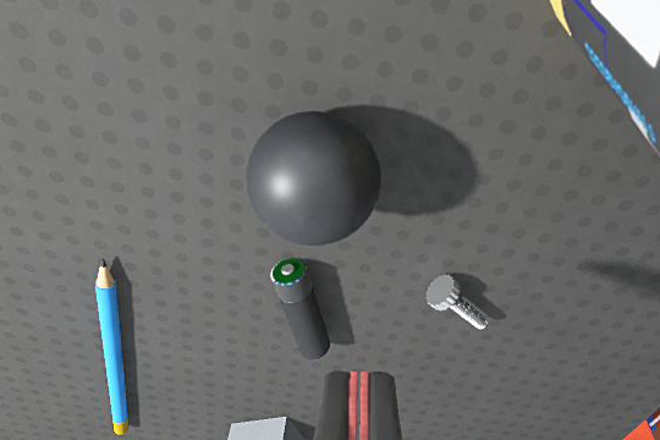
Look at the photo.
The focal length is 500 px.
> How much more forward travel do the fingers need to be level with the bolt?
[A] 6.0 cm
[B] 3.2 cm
[A]
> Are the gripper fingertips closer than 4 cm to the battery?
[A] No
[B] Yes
[A]
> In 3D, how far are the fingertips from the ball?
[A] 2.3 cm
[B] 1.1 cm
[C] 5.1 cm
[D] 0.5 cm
[C]
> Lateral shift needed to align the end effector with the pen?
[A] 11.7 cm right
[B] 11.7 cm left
[B]
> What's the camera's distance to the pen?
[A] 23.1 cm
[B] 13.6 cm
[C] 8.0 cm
[A]
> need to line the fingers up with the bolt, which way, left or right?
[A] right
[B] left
[A]
